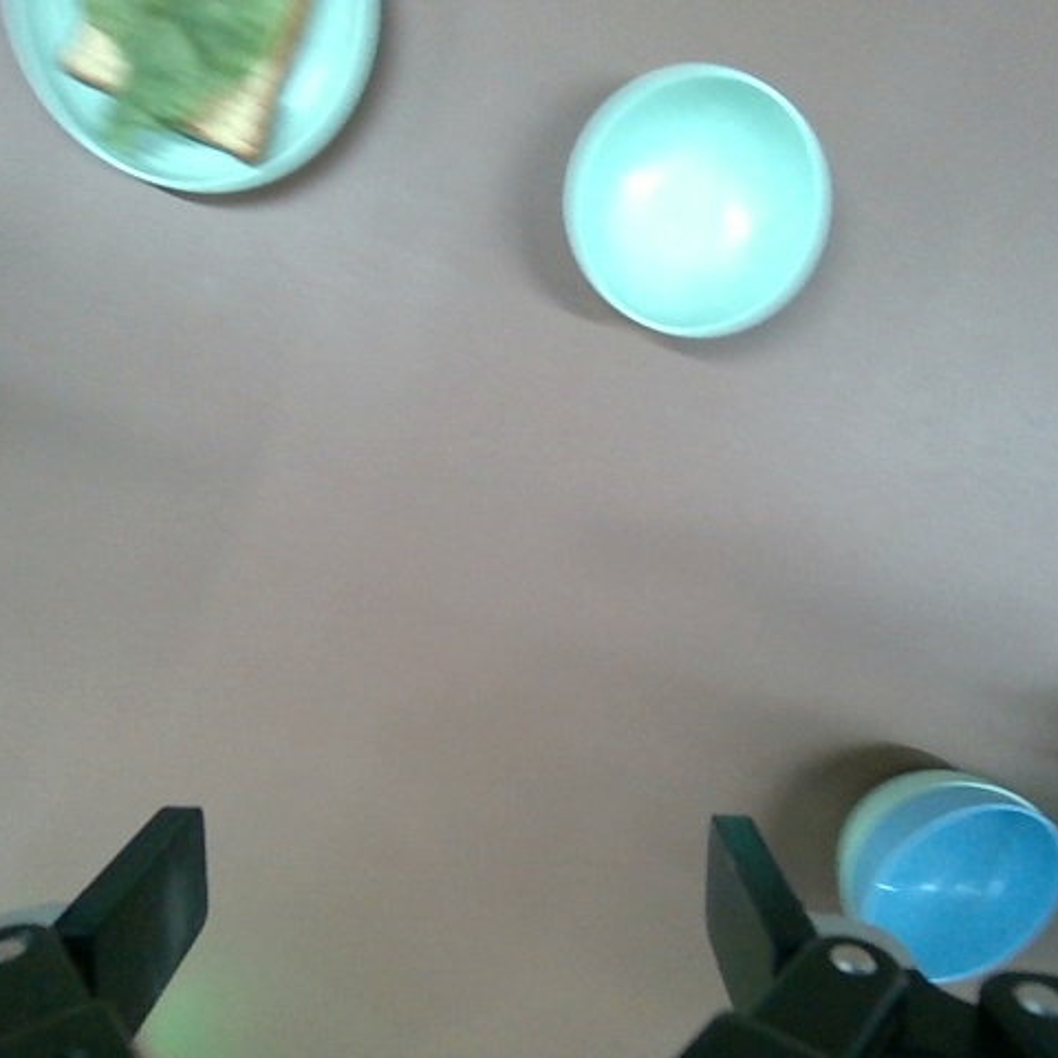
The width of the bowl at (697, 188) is 140 mm.
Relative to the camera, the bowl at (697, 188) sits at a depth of 485 mm.
